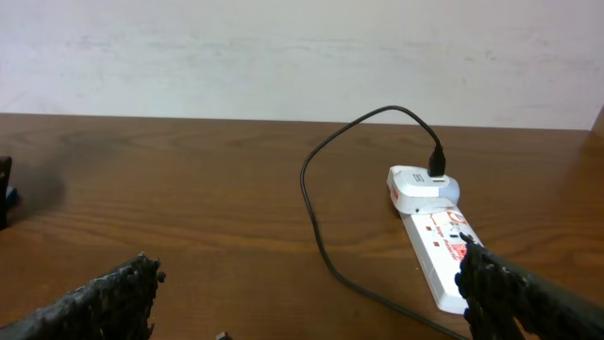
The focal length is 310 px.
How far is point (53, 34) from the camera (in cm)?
53.2
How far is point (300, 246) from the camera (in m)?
0.325
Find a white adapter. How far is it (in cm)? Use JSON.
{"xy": [425, 195], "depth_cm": 33.0}
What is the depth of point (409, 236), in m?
0.339
